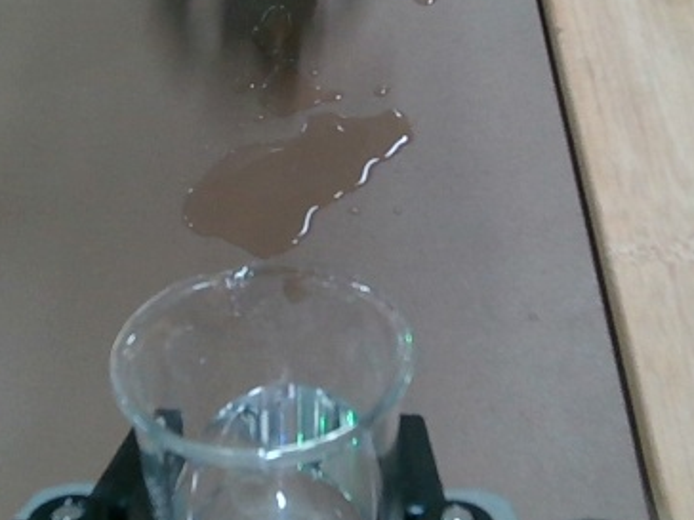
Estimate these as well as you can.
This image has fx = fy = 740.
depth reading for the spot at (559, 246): 29.0 centimeters
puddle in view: yes
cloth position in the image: cloth not found
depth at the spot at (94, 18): 39.3 centimeters
